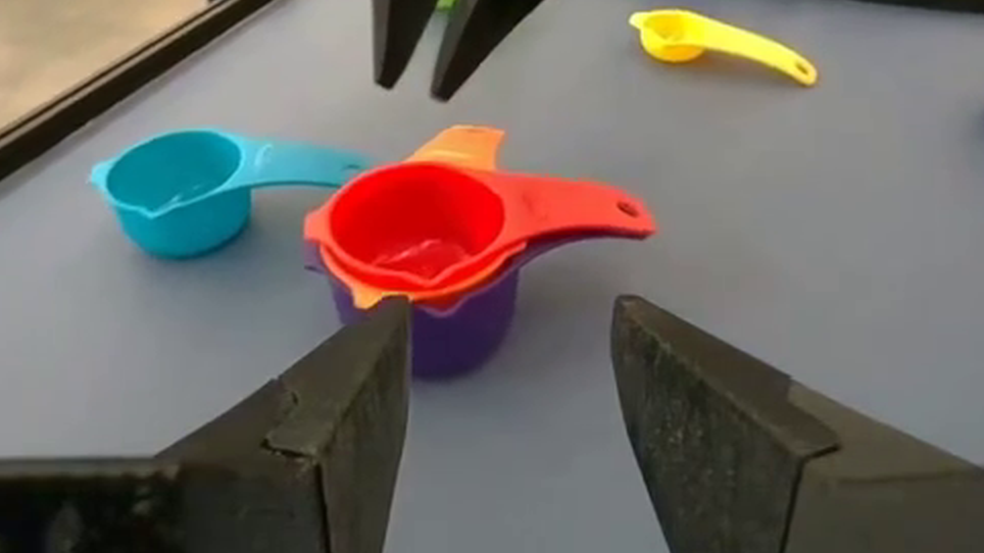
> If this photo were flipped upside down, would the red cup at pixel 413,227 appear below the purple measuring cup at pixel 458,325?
Yes
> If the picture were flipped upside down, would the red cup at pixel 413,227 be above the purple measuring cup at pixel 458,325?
No
